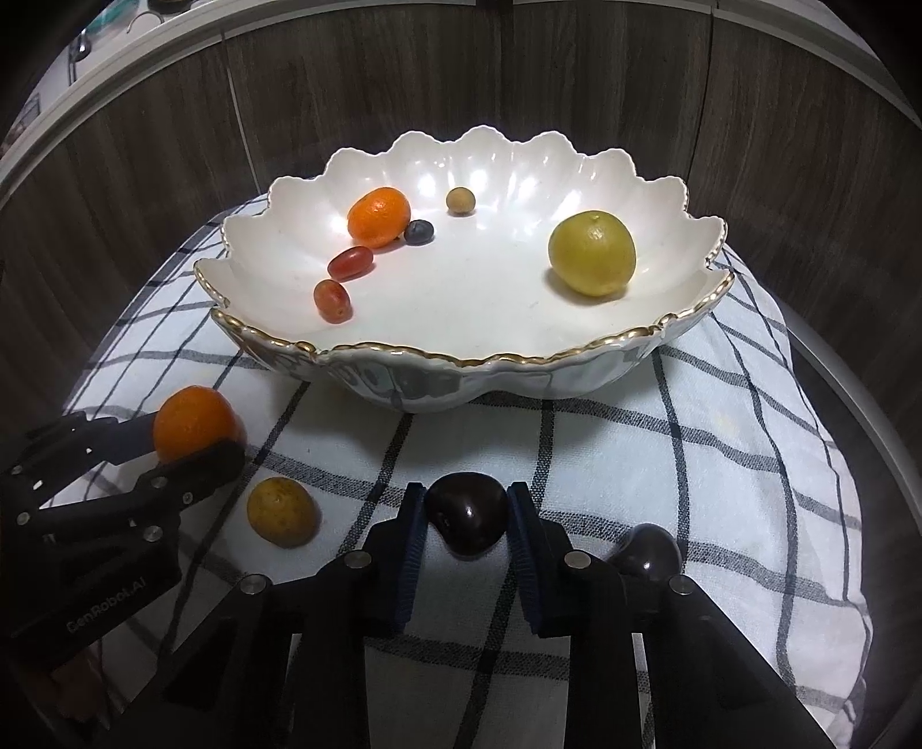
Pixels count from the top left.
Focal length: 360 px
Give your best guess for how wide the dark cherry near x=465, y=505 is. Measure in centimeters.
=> 2.5 cm
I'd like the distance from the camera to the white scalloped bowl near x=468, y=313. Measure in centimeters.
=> 18.2 cm
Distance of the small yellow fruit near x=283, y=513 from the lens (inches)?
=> 4.2 in
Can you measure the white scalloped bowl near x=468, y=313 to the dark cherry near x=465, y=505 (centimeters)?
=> 10.9 cm
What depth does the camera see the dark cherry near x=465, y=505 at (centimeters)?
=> 10.6 cm
